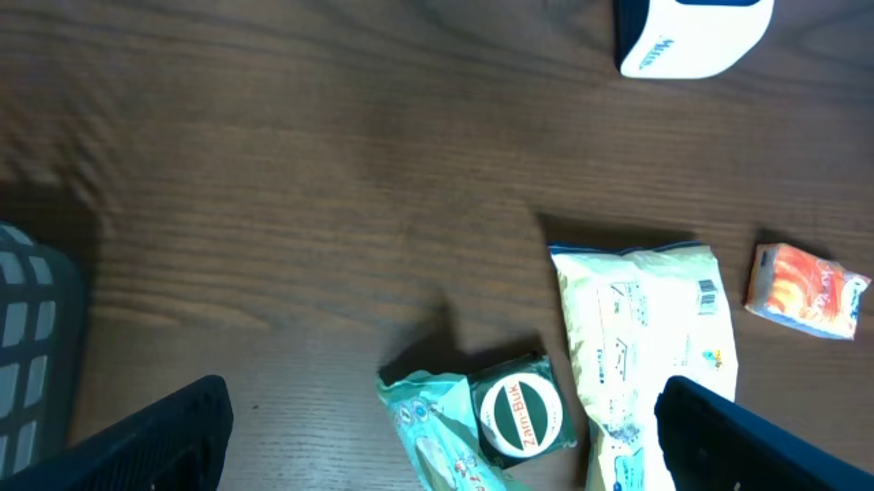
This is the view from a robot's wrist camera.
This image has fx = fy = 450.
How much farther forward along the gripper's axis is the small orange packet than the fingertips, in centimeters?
roughly 19.7 centimeters
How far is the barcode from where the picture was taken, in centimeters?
roughly 29.4 centimeters
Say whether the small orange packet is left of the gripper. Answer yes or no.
no
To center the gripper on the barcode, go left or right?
right
